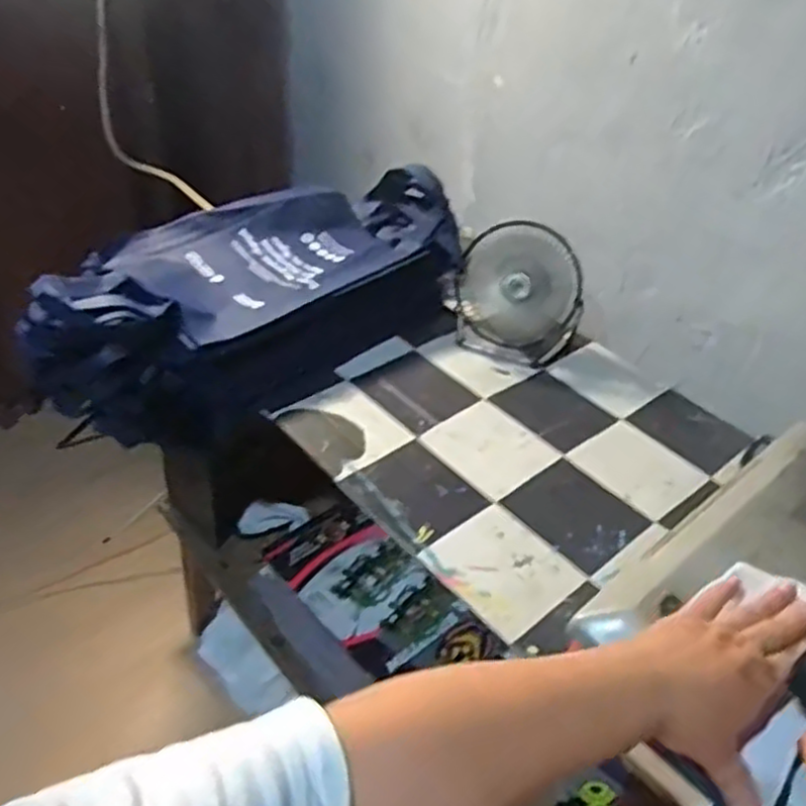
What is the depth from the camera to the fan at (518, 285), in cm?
109.6
